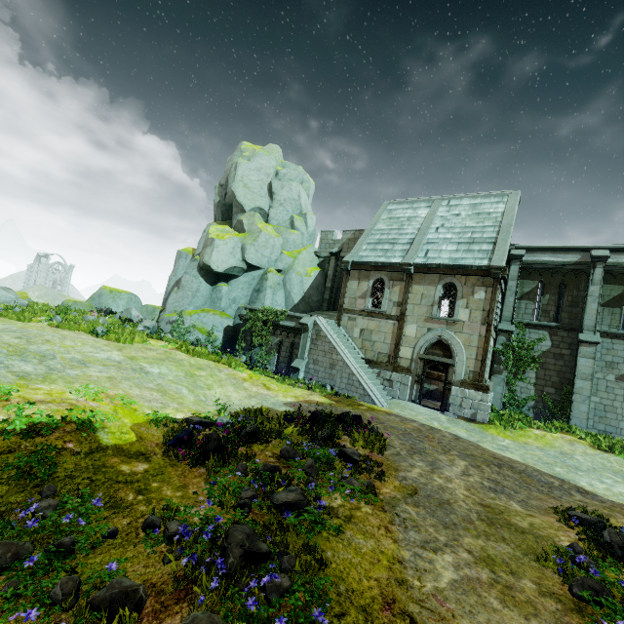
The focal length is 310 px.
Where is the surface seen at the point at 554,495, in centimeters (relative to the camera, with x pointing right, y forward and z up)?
(648, 834, -491)

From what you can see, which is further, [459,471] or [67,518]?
[459,471]

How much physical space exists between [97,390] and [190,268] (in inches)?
621

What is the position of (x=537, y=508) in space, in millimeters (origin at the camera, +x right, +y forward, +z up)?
(5313, 7344, -4624)

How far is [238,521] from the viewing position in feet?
15.0

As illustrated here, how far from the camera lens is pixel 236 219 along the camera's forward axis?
26500 millimetres

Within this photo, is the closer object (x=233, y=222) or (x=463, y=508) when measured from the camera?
(x=463, y=508)

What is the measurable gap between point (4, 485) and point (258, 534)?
3.61 meters

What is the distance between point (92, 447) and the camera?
558 centimetres

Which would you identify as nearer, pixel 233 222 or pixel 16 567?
pixel 16 567

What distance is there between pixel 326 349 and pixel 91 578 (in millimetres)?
13960

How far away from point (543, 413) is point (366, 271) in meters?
12.4

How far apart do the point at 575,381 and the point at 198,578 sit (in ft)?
64.1

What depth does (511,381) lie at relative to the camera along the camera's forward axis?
1794 centimetres

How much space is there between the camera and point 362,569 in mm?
4211

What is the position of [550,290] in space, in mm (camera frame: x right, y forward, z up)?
(13705, 17938, 1261)

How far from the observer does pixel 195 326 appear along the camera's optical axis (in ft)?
67.6

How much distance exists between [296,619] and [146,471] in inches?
145

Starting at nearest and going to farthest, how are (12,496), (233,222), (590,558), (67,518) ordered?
(67,518)
(12,496)
(590,558)
(233,222)

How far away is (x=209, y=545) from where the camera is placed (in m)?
3.91

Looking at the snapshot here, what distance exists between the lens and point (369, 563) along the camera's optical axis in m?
4.36

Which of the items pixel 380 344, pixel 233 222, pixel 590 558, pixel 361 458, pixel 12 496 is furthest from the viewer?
pixel 233 222

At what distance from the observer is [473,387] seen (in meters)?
15.0
